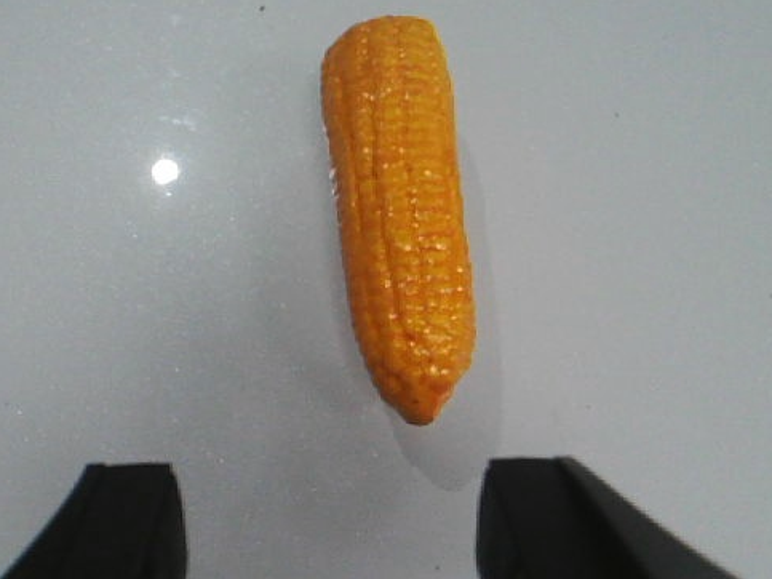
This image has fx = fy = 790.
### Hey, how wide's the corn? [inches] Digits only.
1.5

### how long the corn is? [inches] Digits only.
5.2

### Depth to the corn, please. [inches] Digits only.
9.8

